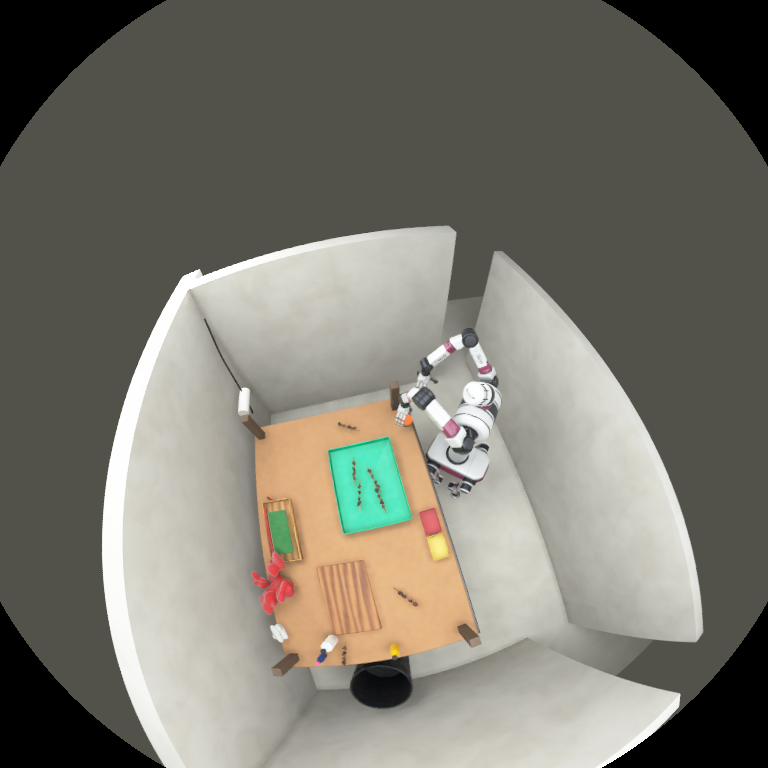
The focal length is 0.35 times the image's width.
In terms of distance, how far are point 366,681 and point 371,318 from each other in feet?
10.519

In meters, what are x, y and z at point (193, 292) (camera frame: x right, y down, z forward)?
(-1.414, -0.679, 1.542)

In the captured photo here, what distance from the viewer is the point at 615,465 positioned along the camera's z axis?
117.8 cm

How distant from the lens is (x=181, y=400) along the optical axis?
1.308 meters

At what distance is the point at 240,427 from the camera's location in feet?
6.895

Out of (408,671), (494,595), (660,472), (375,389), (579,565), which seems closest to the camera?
(660,472)

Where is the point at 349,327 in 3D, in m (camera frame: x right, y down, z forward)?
(-0.300, -0.491, 2.267)

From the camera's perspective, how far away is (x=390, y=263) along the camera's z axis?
184.8 cm

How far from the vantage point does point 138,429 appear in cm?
87.6

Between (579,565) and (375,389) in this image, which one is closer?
(579,565)

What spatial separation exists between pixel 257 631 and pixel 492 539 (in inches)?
85.24

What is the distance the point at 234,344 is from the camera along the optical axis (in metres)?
2.052

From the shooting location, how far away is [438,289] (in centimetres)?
214.8

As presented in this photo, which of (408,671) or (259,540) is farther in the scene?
(259,540)

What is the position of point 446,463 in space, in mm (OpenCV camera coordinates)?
(507, 645, 2053)

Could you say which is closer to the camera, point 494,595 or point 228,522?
point 228,522

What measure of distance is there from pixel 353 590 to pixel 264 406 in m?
2.209

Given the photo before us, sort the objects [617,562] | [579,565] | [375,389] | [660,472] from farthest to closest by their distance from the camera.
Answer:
[375,389] → [579,565] → [617,562] → [660,472]

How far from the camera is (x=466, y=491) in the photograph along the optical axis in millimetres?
1953

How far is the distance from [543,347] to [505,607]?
237.3 centimetres

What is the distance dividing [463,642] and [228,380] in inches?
126.05

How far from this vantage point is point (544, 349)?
1770 mm

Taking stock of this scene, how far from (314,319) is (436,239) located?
45.56 inches
